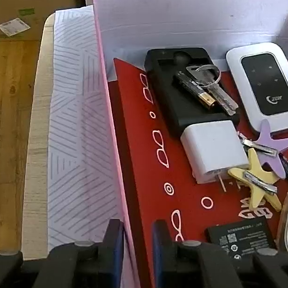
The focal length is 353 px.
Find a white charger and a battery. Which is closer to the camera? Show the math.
White charger: at (214, 150), depth ≈ 25.5 cm
Battery: at (241, 234), depth ≈ 23.1 cm
Compare the depths: 23.1 < 25.5
Closer to the camera: battery
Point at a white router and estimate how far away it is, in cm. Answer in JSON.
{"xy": [268, 84], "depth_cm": 30.4}
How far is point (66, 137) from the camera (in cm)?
29.9
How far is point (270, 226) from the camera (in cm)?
24.2
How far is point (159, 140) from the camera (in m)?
0.275
